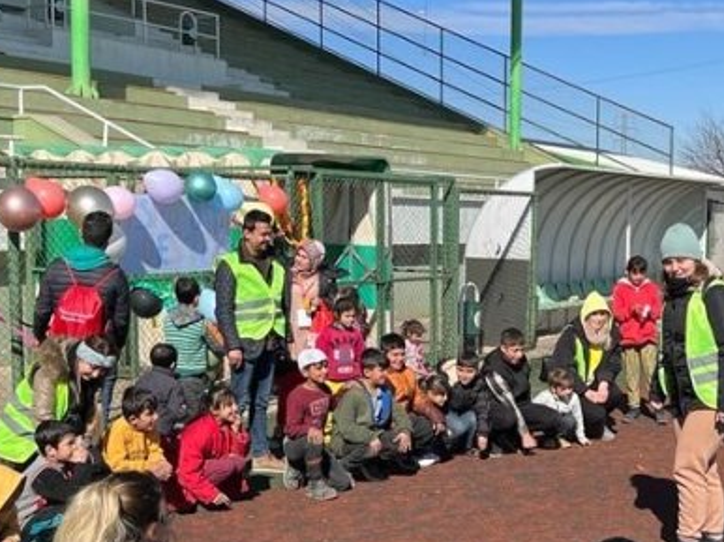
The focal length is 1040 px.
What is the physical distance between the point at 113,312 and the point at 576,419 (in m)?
4.05

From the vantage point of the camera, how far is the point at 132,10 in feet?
78.8

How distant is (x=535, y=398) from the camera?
915 cm

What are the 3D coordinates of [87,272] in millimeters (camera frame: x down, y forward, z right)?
(25, 7096, -1778)

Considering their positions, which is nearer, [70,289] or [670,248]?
[670,248]

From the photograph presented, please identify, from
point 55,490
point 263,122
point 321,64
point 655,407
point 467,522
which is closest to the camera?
point 55,490

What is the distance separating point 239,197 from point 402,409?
2.90 metres

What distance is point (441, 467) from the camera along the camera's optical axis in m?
8.22

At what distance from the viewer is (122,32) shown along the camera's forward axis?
75.5ft

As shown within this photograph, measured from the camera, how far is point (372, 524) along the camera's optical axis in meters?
6.66

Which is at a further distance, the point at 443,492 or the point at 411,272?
the point at 411,272

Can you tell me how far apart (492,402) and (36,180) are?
3955 millimetres

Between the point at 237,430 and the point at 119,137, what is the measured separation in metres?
8.71

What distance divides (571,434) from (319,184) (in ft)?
11.0

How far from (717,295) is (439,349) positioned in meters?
5.81

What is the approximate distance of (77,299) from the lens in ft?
23.2

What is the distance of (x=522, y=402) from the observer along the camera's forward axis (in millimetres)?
8860

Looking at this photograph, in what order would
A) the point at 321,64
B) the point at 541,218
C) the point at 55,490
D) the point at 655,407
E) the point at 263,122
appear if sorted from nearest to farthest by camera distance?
the point at 55,490, the point at 655,407, the point at 541,218, the point at 263,122, the point at 321,64

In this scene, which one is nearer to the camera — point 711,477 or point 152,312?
point 711,477

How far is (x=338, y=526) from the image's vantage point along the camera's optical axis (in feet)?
21.7

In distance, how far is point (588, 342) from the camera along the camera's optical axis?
377 inches

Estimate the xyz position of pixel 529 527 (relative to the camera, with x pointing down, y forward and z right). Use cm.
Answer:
(165, 650, 108)

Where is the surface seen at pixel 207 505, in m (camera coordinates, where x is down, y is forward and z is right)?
(1.57, 7.01, -1.02)
